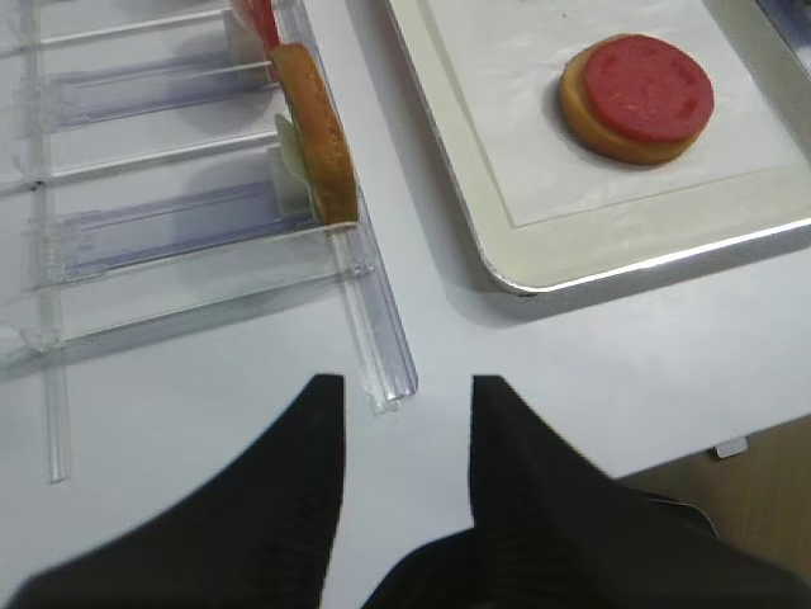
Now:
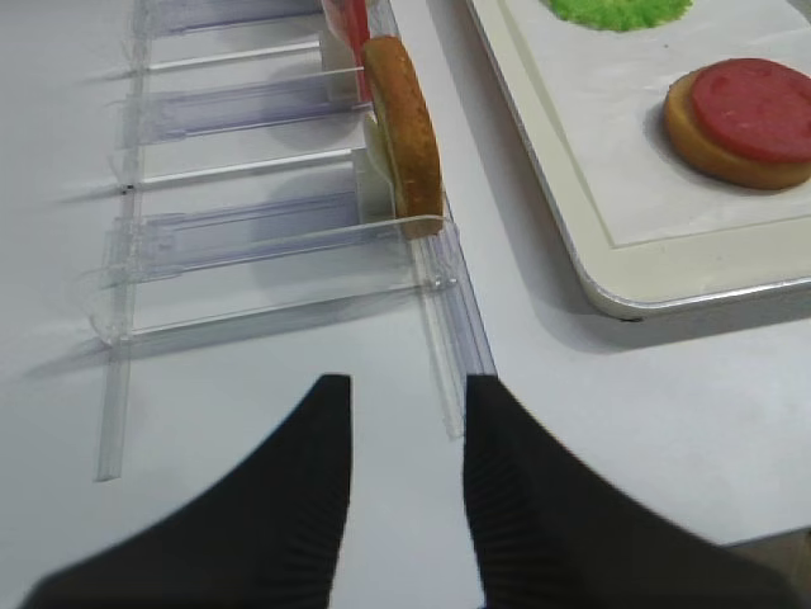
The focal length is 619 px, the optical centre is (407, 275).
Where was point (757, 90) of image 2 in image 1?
[641, 70]
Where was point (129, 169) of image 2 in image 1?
[35, 163]
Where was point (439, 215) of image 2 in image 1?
[355, 220]
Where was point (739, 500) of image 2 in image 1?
[612, 449]
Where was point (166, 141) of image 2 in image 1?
[70, 128]
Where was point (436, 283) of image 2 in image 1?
[355, 271]
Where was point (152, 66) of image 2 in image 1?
[44, 40]
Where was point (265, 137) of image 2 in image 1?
[175, 121]
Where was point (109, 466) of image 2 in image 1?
[60, 468]
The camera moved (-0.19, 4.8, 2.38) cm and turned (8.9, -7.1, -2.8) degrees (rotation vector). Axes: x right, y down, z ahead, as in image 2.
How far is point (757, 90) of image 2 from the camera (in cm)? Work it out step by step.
In image 1: (641, 70)
Lens distortion: small
With the camera's turn undone = (641, 70) rotated by (-8.9, 7.1, 2.8) degrees = (730, 177)
Parallax in y = 177 - 90 = 87 px
Pixels from centre = 177 - 275 = -98 px
Depth = (focal length * move down - pixels from centre * move ahead) / parallax = (619 * 4.8 - (-98) * 2.38) / 87 = (2971.2 - (-233.24)) / 87 = 3204.44 / 87 = 36.8 cm
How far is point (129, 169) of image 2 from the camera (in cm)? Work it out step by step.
In image 1: (35, 163)
Lens distortion: small
With the camera's turn undone = (35, 163) rotated by (-8.9, 7.1, 2.8) degrees = (141, 249)
Parallax in y = 249 - 169 = 80 px
Pixels from centre = 249 - 275 = -26 px
Depth = (focal length * move down - pixels from centre * move ahead) / parallax = (619 * 4.8 - (-26) * 2.38) / 80 = (2971.2 - (-61.88)) / 80 = 3033.08 / 80 = 37.9 cm
